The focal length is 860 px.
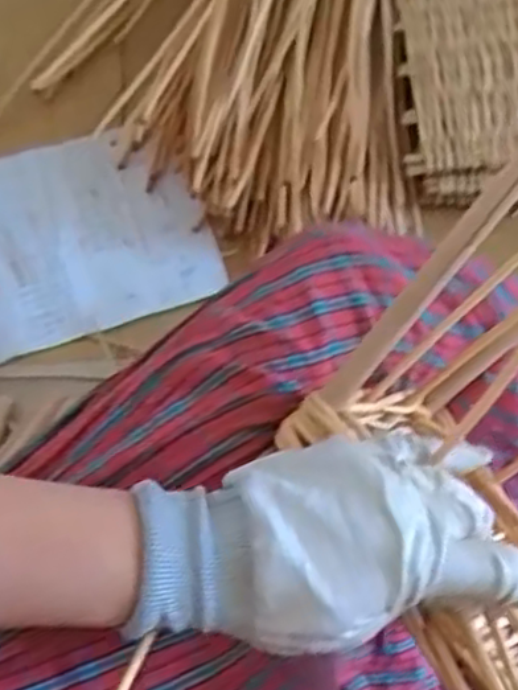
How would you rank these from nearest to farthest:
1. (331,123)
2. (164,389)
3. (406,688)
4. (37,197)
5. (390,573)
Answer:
(390,573) < (164,389) < (406,688) < (331,123) < (37,197)

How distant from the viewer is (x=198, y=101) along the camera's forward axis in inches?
33.95

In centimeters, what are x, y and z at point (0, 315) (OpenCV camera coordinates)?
(-27.8, -3.2, 95.2)

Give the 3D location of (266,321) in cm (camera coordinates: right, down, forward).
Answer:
(0.4, -1.2, 46.6)

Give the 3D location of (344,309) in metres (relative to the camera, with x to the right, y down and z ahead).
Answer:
(0.047, -0.019, 0.476)

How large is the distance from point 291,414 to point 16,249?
560 millimetres

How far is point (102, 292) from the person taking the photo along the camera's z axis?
0.892 meters

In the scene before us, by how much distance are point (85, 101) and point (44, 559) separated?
733mm

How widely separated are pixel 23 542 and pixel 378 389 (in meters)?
0.226

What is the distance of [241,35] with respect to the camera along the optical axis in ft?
2.886

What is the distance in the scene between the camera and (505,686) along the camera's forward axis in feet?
1.207

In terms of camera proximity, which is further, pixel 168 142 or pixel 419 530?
pixel 168 142

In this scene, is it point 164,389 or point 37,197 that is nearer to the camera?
point 164,389

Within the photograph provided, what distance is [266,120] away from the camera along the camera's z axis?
86.0 cm

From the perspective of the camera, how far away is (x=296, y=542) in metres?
0.354

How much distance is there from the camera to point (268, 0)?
88.6 centimetres

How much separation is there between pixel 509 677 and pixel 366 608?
80 millimetres

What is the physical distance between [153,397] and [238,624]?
14.9 centimetres

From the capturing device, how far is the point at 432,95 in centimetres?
83.3

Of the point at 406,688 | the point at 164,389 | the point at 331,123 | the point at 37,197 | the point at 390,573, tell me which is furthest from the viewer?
the point at 37,197

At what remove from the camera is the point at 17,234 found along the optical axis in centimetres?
92.6

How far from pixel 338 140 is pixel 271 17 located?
150 mm

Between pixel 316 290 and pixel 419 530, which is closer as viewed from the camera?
pixel 419 530
